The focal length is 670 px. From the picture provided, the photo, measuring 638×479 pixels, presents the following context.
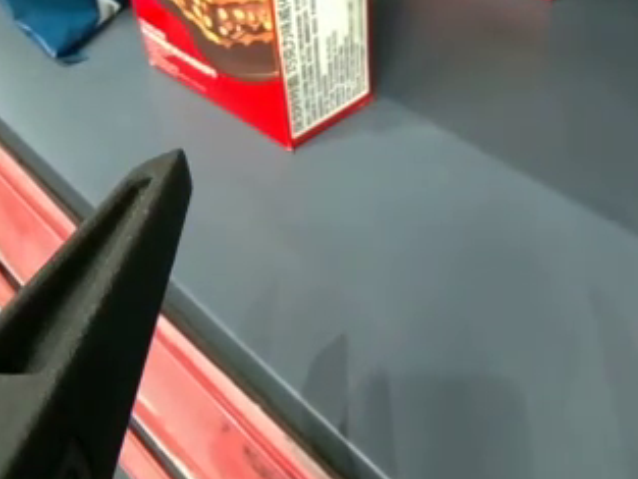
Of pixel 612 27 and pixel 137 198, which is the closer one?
pixel 137 198

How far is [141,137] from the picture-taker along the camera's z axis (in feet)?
0.97

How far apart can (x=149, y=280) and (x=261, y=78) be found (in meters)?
0.18

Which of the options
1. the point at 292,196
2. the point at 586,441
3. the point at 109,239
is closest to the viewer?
the point at 109,239

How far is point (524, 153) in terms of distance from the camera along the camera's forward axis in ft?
0.90

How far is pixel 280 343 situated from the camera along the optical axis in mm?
229

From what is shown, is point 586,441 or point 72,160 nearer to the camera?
point 586,441

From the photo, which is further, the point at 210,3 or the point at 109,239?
the point at 210,3

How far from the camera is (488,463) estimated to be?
0.653 ft

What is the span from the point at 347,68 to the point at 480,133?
0.212ft

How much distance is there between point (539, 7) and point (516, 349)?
212 mm

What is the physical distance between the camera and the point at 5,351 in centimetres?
8.6

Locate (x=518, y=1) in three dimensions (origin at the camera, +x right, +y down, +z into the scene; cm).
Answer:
(10.9, -13.1, 34.9)

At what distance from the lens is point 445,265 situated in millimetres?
243

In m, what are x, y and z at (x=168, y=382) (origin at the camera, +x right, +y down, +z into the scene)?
(-0.054, 0.051, 0.258)

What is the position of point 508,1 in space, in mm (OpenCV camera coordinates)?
(104, -131, 350)

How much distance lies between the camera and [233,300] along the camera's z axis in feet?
0.79

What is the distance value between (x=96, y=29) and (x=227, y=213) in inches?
5.95

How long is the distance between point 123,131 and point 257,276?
10.2 cm

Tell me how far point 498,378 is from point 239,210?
117 mm

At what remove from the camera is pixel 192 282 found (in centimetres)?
24.8

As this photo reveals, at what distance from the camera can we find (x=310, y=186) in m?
0.27

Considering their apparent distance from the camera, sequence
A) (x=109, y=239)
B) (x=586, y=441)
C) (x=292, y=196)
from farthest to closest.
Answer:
1. (x=292, y=196)
2. (x=586, y=441)
3. (x=109, y=239)
